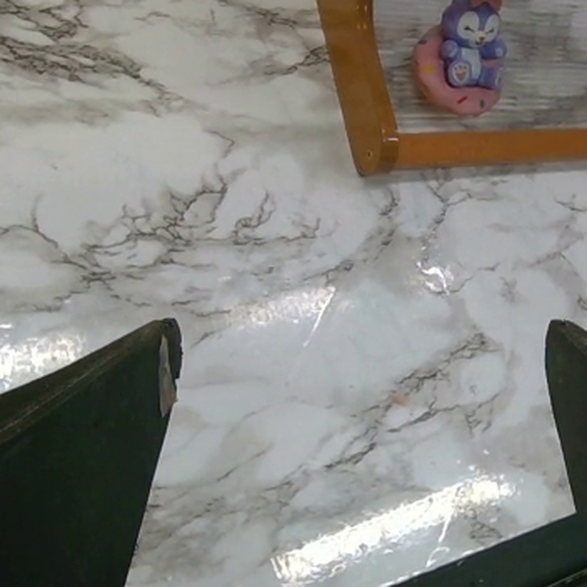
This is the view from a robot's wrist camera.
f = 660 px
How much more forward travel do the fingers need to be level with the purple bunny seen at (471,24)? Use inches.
10.5 inches
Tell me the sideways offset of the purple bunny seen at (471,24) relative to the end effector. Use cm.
right 5.5 centimeters
